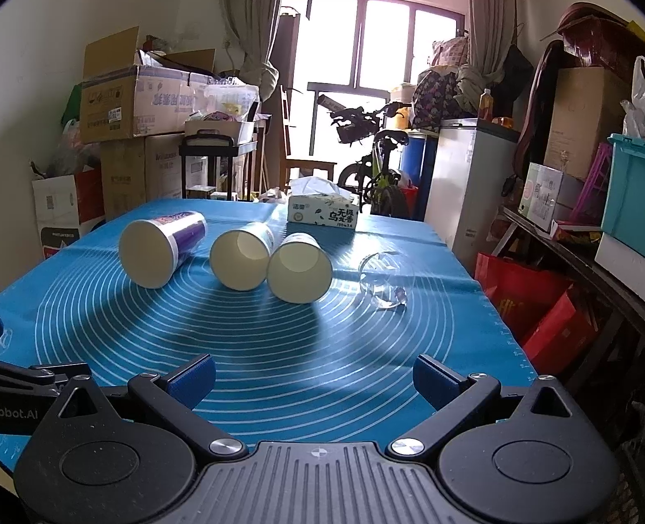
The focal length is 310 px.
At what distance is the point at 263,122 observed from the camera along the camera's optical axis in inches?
67.38

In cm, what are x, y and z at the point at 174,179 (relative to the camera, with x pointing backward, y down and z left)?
(-95.6, -29.1, 50.7)

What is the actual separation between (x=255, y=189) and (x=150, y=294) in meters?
1.715

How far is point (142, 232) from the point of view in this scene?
0.950 ft

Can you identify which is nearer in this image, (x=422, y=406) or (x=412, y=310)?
(x=422, y=406)

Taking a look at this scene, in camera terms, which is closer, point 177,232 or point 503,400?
point 503,400

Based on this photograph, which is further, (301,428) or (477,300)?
(477,300)

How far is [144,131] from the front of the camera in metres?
0.751

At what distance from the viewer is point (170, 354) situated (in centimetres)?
22.5

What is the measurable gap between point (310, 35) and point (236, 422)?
10.245 feet

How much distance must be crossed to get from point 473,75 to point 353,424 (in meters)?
2.030

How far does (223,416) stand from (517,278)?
1018 millimetres

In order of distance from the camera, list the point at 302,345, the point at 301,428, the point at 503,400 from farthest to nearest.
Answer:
1. the point at 302,345
2. the point at 301,428
3. the point at 503,400

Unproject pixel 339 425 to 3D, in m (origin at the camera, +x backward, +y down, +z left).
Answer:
(-0.182, 0.107, -0.011)

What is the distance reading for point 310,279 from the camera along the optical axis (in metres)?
0.310

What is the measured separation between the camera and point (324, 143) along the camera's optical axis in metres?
2.971

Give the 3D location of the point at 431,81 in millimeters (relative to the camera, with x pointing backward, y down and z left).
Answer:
(-1727, -1226, -727)

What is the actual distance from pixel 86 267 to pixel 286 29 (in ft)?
7.798

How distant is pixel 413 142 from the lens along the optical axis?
2.070 meters

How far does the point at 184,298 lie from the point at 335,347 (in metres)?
0.167

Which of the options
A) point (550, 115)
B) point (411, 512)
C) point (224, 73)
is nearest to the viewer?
point (411, 512)

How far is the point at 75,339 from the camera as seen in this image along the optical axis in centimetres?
21.4

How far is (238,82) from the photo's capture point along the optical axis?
1149mm
